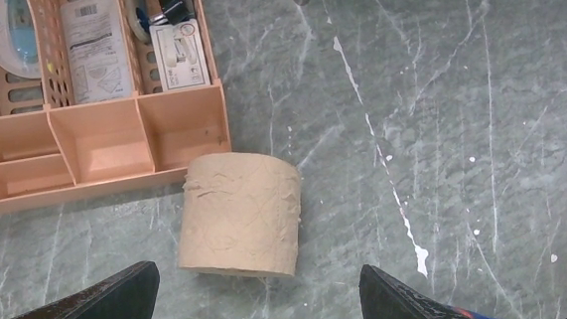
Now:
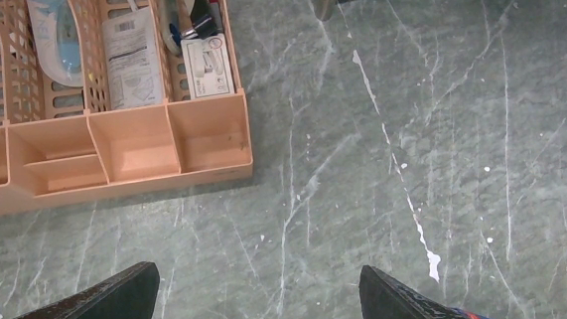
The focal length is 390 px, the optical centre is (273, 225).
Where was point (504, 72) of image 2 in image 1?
[487, 59]
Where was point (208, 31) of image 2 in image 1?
[178, 16]
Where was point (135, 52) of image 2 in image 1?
[99, 39]
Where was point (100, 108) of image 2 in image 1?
[62, 102]
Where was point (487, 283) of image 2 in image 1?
[475, 276]
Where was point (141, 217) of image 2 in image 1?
[113, 219]
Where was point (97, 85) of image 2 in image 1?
[58, 77]
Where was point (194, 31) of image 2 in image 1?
[163, 16]
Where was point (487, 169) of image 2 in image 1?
[472, 159]
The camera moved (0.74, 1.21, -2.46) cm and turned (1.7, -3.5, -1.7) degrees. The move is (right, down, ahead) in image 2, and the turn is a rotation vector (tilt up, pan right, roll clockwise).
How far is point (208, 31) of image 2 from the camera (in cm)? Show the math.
Match in image 1: (178, 16)
Lens distortion: small
Corrected for the turn = (178, 16) rotated by (-1.7, 3.5, 1.7) degrees = (210, 31)
Disparity in x = 210 - 208 = 2 px, too small to triangulate
Estimated depth ≈ 47.0 cm
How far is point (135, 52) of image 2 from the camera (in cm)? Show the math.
Match in image 1: (99, 39)
Lens distortion: small
Corrected for the turn = (99, 39) rotated by (-1.7, 3.5, 1.7) degrees = (134, 53)
Disparity in x = 134 - 135 = -1 px, too small to triangulate
Estimated depth ≈ 48.8 cm
